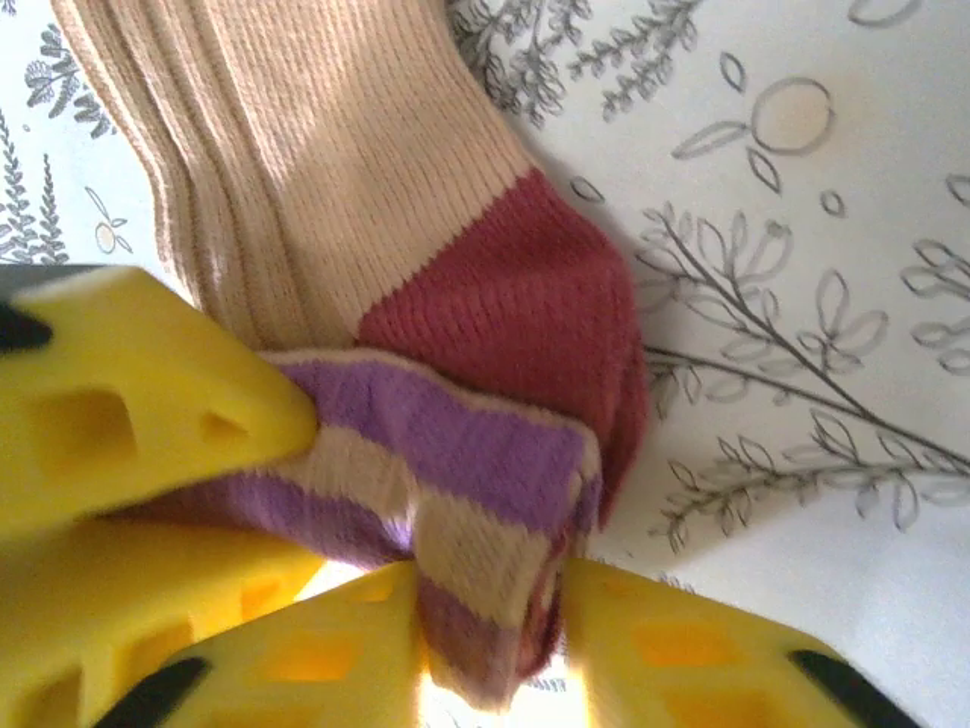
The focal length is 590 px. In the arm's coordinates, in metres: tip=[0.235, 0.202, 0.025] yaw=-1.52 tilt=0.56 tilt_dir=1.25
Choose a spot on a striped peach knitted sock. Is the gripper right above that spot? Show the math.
Striped peach knitted sock: pixel (349, 197)
Spot straight below the gripper: (497, 589)
Error right in the picture: about -0.032 m
Error up in the picture: about 0.060 m
Picture right, in the arm's axes = (cos(yaw), sin(yaw)) = (cos(-1.52), sin(-1.52)) = (0.051, -0.999)
Picture up, in the arm's axes = (-sin(yaw), cos(yaw)) = (0.999, 0.051)
Move = error right * picture right + error up * picture up = -0.032 * (0.051, -0.999) + 0.060 * (0.999, 0.051) = (0.058, 0.035) m
New position = tip + move = (0.235, 0.202) + (0.058, 0.035) = (0.293, 0.237) m
Length of the move = sqrt(0.058^2 + 0.035^2) = 0.068 m
Lined up (within 0.02 m)? 0.068 >= 0.02, so no
